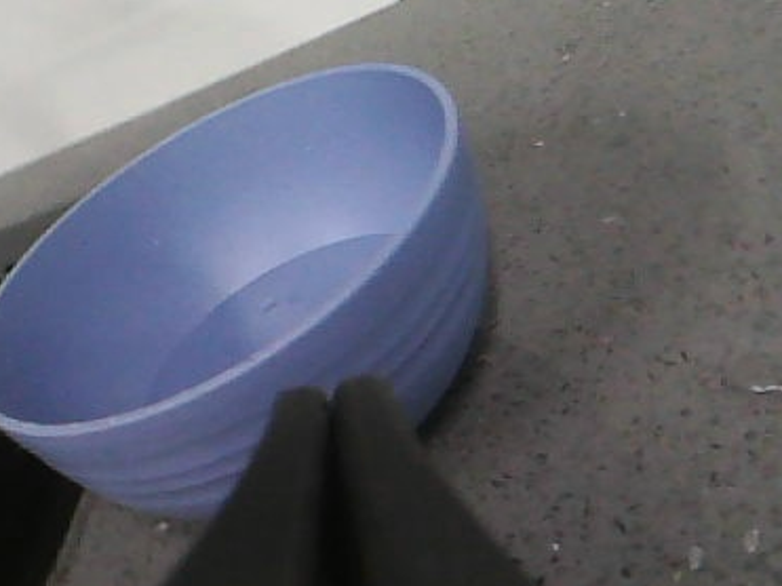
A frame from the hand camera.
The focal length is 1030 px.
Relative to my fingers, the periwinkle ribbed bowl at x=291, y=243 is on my left.
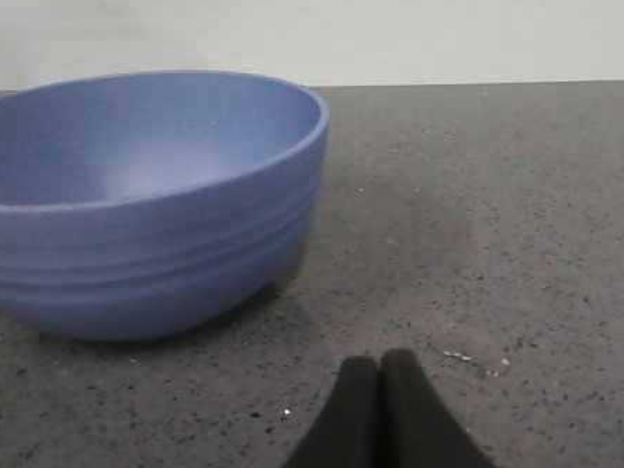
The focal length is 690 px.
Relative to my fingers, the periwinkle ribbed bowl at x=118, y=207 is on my left.
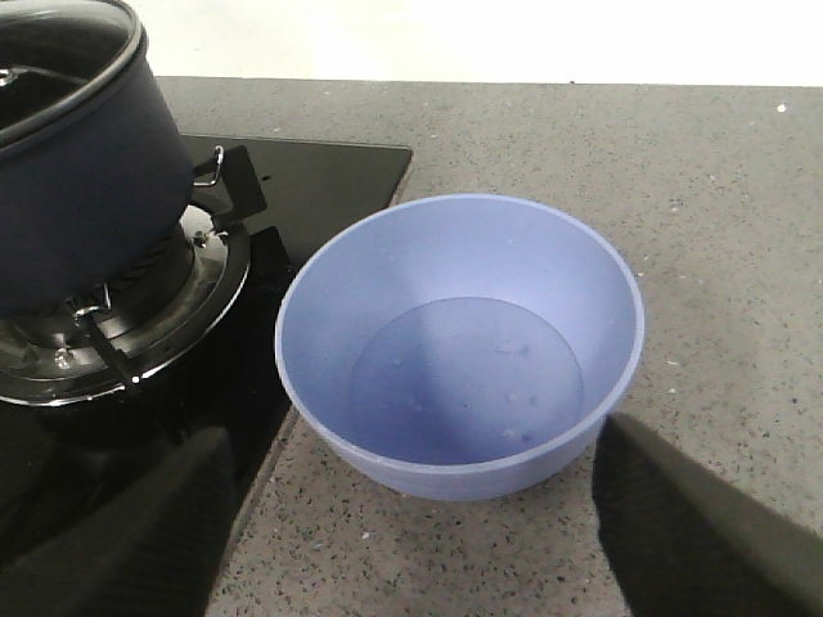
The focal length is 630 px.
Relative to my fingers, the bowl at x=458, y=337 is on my right.
